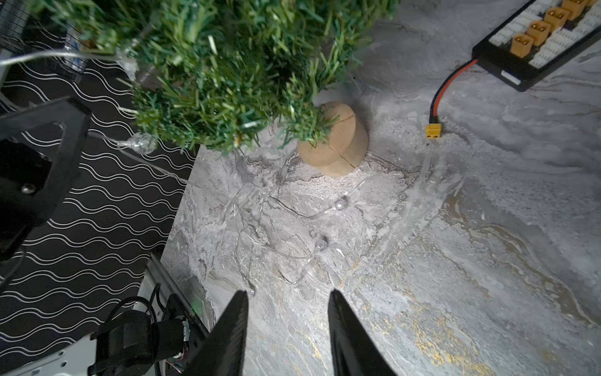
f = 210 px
lateral correction for the black connector board at (520, 72):
Right 227 millimeters.
Wrist-cam up/down from the gripper's centerline toward the black connector board at (520, 72):
Up.
forward end effector travel left to the black connector board at (520, 72):
173 millimeters.
